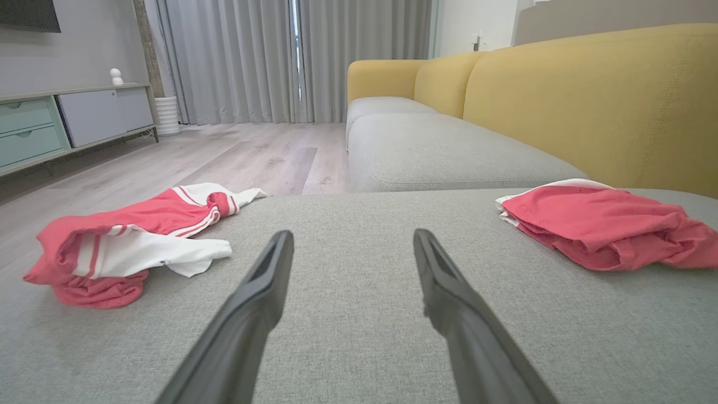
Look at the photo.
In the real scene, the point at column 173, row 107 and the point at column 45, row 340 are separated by 3.3m, point to point.
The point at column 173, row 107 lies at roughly 2.9m from the camera.
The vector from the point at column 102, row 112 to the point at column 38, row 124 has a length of 0.5m.
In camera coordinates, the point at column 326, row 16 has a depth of 3.3m.
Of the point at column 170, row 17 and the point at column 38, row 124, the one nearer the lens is the point at column 38, row 124.
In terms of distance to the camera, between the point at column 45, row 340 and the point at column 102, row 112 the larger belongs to the point at column 102, row 112.
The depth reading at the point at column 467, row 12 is 2.4m.
